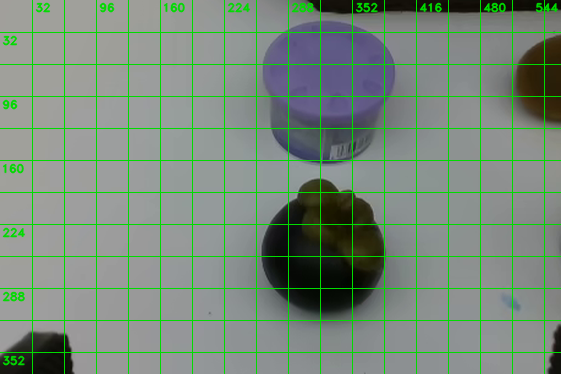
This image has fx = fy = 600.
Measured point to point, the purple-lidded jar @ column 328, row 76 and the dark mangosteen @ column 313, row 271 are 131 mm apart.
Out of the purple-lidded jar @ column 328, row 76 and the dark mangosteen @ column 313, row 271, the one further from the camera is the purple-lidded jar.
